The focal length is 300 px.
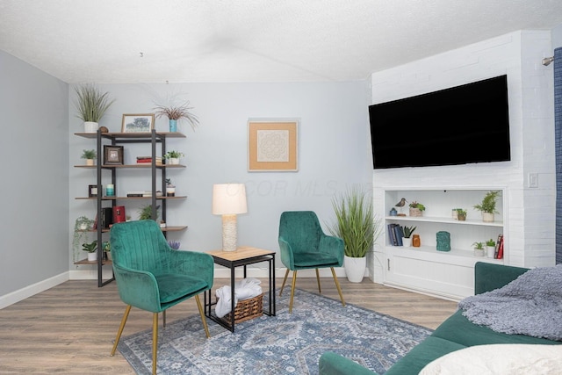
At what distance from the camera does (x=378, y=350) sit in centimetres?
211

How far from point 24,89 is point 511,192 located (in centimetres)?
517

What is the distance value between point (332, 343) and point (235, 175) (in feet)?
8.07

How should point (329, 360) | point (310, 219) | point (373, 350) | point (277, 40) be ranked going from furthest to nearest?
point (310, 219)
point (277, 40)
point (373, 350)
point (329, 360)

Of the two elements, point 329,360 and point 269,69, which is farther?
point 269,69

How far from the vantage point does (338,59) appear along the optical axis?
11.1 feet

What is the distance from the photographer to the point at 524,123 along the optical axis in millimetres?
2852

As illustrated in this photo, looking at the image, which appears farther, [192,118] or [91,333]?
[192,118]

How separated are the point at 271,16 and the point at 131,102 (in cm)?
248

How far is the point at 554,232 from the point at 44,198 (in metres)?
5.38

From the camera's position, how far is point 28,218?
3379 millimetres

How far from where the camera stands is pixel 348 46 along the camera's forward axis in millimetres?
3076

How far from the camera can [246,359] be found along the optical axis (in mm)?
2035

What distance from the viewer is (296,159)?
4039mm

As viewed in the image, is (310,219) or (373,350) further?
(310,219)

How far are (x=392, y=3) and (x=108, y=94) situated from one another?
141 inches

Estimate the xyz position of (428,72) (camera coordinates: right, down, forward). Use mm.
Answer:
(1648, -1281, 3393)

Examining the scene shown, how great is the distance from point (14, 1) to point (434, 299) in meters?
4.53

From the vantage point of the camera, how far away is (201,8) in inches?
95.0

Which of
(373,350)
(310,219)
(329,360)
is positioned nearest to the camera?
(329,360)

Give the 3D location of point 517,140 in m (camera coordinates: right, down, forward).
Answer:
(2.23, -0.45, 2.87)

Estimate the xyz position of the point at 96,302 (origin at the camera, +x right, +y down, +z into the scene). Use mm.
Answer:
(-1916, 1192, 3156)

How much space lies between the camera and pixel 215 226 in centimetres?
407
